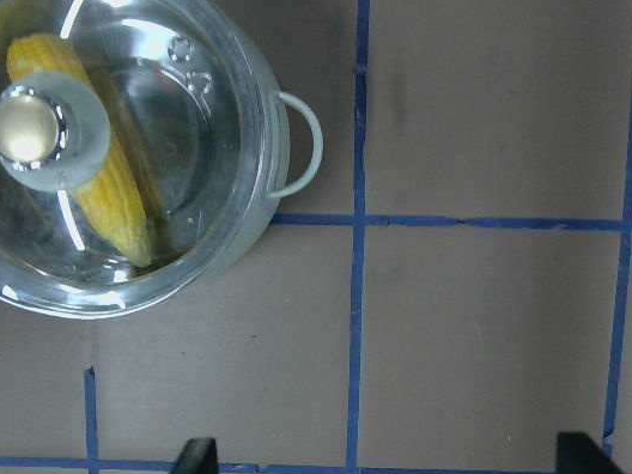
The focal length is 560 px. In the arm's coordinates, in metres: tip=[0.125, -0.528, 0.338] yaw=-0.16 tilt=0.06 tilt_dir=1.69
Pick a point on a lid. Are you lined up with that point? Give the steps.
Lid: at (70, 102)
Going straight down, the gripper lands at: (363, 291)
Gap right in the image: about -0.164 m
Gap up in the image: about 0.134 m
Image right, in the arm's axes = (cos(yaw), sin(yaw)) = (cos(-0.16), sin(-0.16)) = (0.987, -0.159)
Image up, in the arm's axes = (-sin(yaw), cos(yaw)) = (0.159, 0.987)
Move = gap right * image right + gap up * image up = -0.164 * (0.987, -0.159) + 0.134 * (0.159, 0.987) = (-0.141, 0.158) m
Target = tip + move = (0.125, -0.528) + (-0.141, 0.158) = (-0.016, -0.370) m
Distance to move = sqrt((-0.141)^2 + 0.158^2) = 0.212 m
Lined up (within 0.02 m)? 0.212 >= 0.02, so no
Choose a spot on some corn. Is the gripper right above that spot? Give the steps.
Corn: at (109, 201)
Going straight down, the gripper lands at: (363, 291)
Gap right in the image: about -0.184 m
Gap up in the image: about 0.082 m
Image right, in the arm's axes = (cos(yaw), sin(yaw)) = (cos(-0.16), sin(-0.16)) = (0.987, -0.159)
Image up, in the arm's axes = (-sin(yaw), cos(yaw)) = (0.159, 0.987)
Move = gap right * image right + gap up * image up = -0.184 * (0.987, -0.159) + 0.082 * (0.159, 0.987) = (-0.169, 0.110) m
Target = tip + move = (0.125, -0.528) + (-0.169, 0.110) = (-0.044, -0.418) m
Distance to move = sqrt((-0.169)^2 + 0.110^2) = 0.202 m
Lined up (within 0.02 m)? 0.202 >= 0.02, so no
